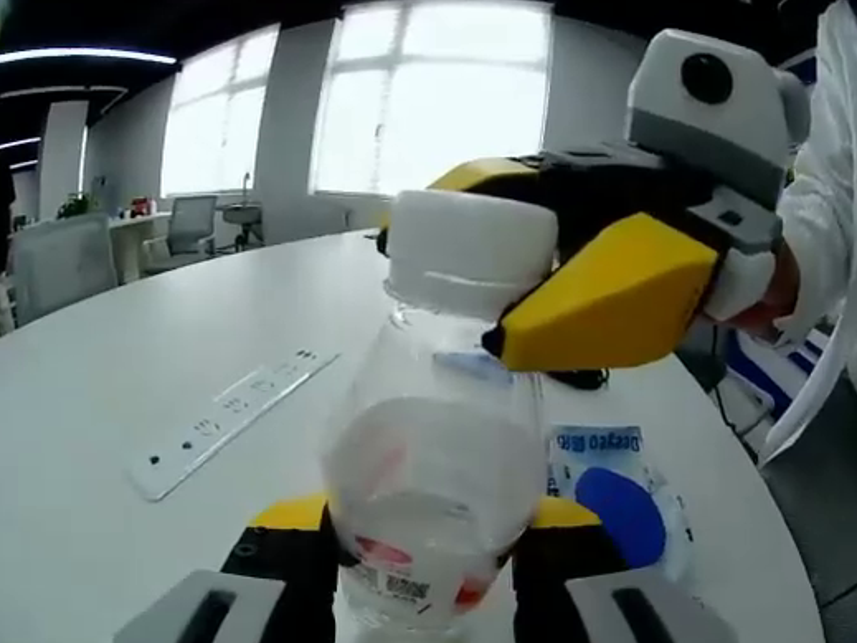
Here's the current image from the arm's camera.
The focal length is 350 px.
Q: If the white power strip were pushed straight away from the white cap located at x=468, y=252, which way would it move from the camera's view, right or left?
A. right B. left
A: B
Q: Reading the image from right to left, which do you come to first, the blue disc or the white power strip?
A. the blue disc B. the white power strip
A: A
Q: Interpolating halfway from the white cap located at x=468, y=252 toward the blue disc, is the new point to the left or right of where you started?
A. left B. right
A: B
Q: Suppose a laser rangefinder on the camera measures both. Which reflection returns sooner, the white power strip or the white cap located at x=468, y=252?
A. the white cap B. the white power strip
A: A
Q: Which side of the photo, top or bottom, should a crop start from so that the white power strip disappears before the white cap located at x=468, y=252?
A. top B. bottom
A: B
